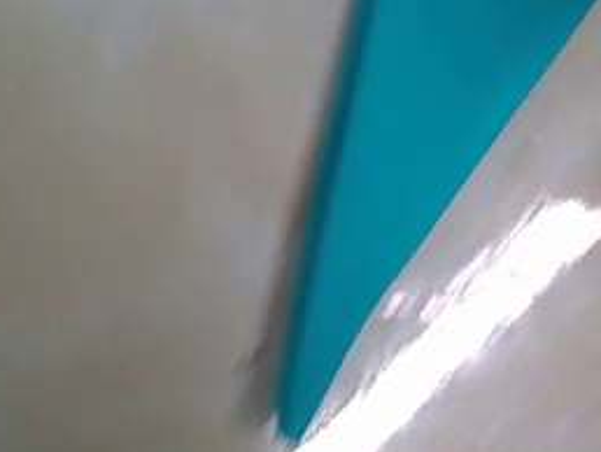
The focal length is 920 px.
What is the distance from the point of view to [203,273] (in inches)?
4.83

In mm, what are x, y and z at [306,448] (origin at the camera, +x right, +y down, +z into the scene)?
(1, 31, 128)

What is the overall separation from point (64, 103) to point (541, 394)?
80 millimetres

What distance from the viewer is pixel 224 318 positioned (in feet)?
0.406

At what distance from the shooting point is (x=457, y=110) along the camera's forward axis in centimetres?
13.2

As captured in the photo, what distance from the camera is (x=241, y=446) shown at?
125mm

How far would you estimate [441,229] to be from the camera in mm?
132

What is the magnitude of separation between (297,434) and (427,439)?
0.068 feet

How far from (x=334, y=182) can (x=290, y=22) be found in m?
0.022

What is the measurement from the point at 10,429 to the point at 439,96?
0.235 ft

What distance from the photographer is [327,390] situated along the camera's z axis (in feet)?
0.416

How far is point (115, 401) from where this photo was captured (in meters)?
0.120

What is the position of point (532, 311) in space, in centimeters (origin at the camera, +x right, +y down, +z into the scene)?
(3.5, 1.3, 13.7)

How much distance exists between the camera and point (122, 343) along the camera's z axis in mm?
120

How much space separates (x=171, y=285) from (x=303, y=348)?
19 millimetres

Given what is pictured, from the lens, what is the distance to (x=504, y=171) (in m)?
0.134

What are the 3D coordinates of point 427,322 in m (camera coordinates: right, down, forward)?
(0.019, 0.014, 0.132)
